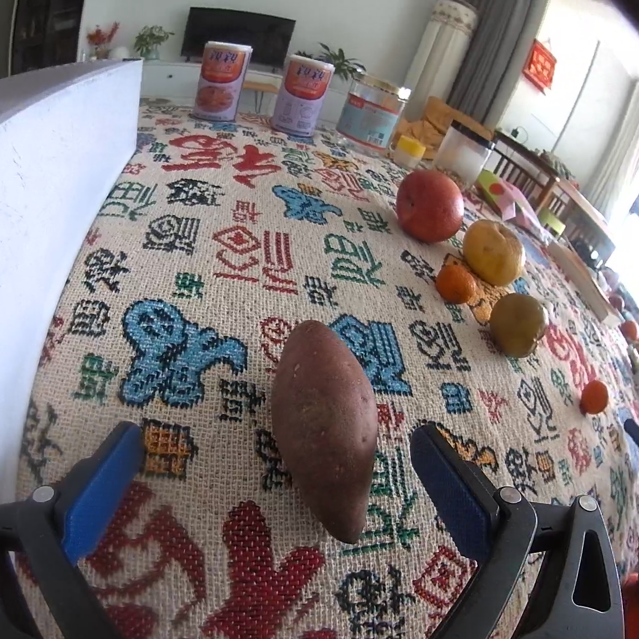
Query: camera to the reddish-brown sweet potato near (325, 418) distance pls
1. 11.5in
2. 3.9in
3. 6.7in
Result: 2. 3.9in
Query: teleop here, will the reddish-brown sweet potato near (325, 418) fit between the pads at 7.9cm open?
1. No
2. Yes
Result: 2. Yes
